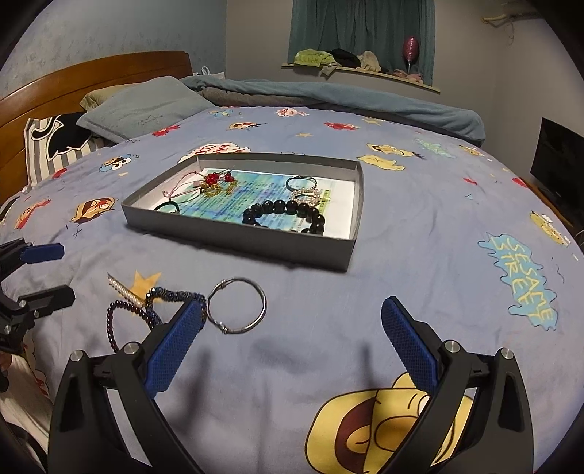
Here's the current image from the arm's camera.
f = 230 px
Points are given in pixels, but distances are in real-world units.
**What's the straight distance from pixel (443, 314) over to pixel (434, 295)?**
0.021 m

**What's the straight distance from pixel (123, 229) over to pixel (420, 99)?**
2.469 m

**What's the straight distance from pixel (250, 78) over to pixel (386, 412)?**
2.648 m

